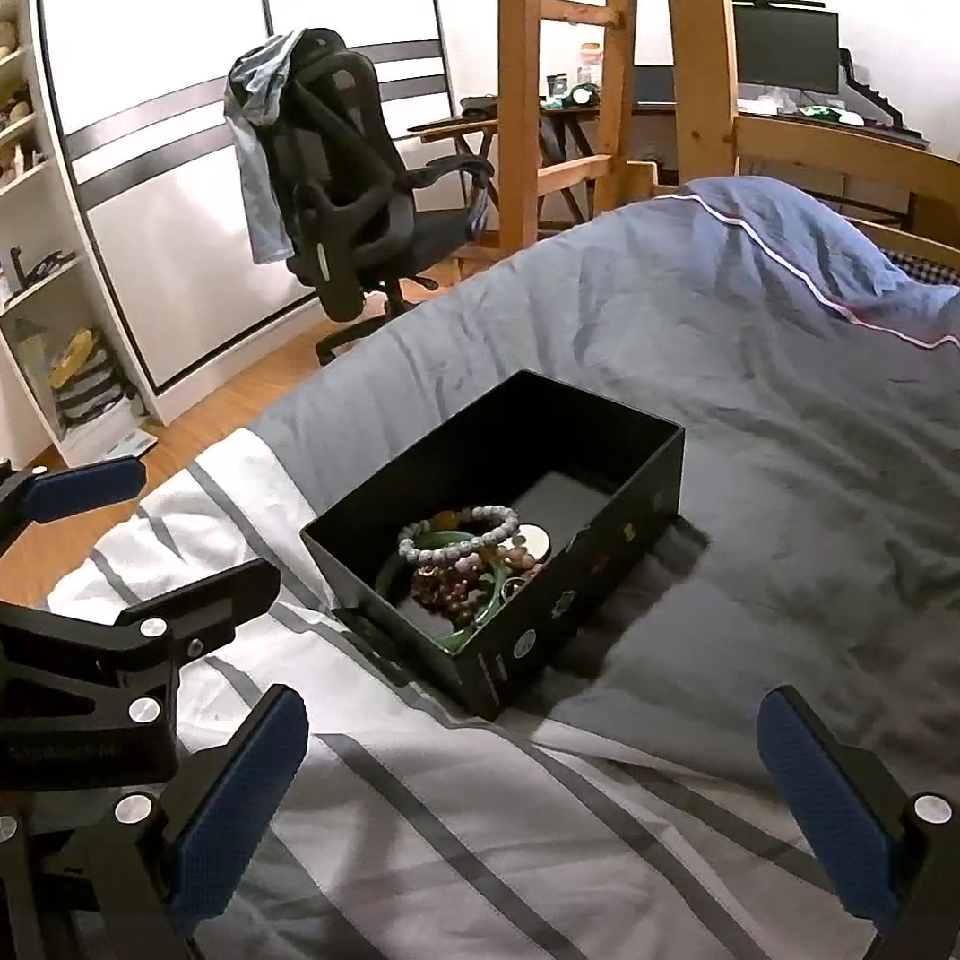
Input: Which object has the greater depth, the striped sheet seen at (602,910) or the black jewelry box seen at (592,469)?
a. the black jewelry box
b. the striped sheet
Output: a.
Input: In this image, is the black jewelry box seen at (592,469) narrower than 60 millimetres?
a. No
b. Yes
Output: a.
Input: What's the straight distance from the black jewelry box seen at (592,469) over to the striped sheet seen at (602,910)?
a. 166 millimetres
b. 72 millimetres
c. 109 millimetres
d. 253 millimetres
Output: d.
